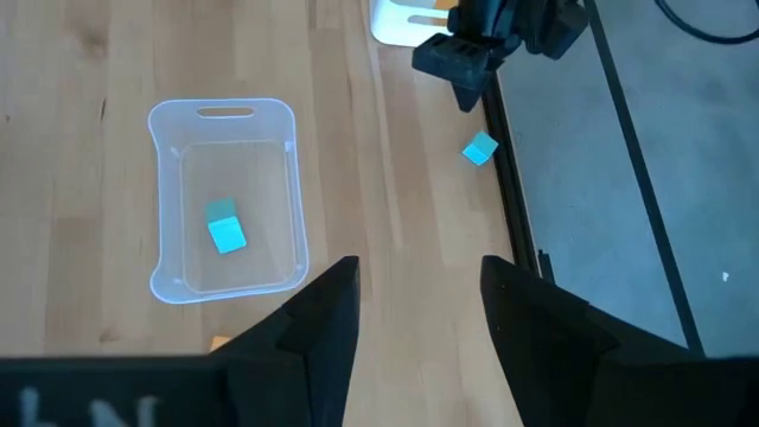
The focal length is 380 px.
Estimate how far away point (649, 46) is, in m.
1.926
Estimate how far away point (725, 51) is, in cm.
205.1
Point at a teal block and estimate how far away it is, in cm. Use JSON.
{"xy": [478, 152], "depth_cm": 52.0}
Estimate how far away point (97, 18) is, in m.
0.452
